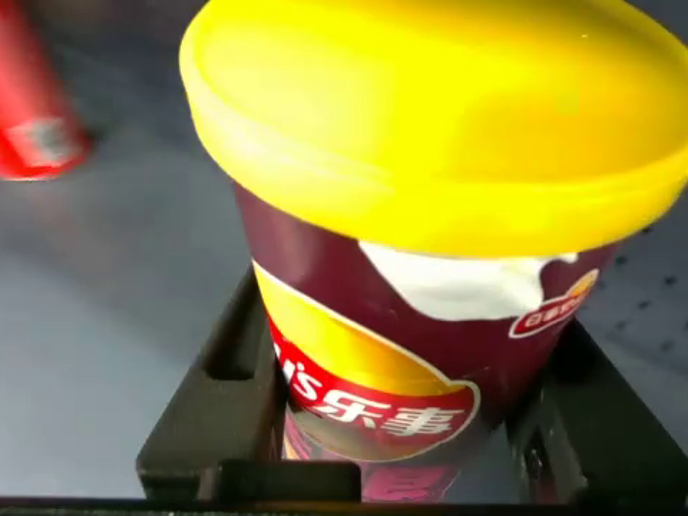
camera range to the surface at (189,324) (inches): 11.7
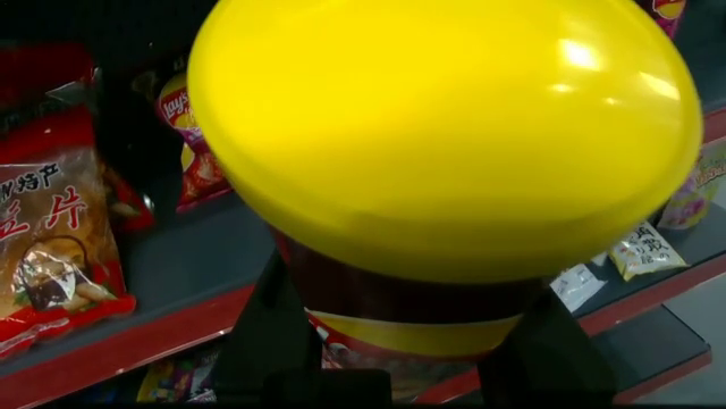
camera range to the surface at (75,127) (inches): 17.7
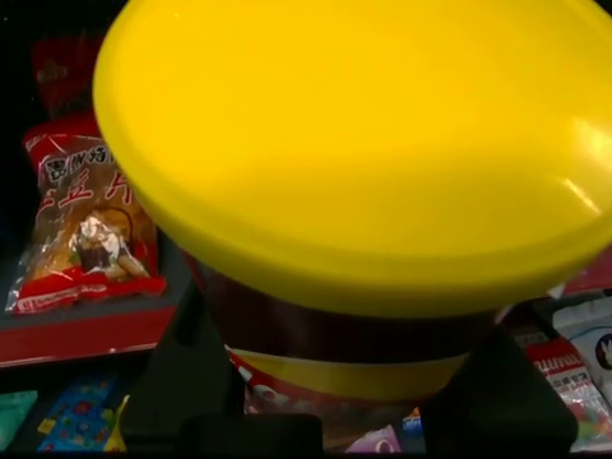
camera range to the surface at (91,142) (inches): 20.0
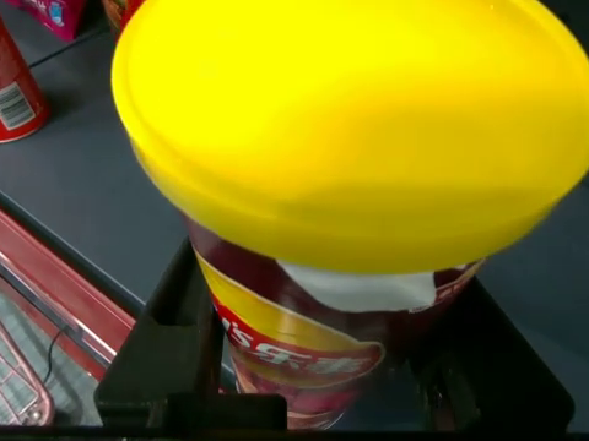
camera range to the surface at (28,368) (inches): 40.8
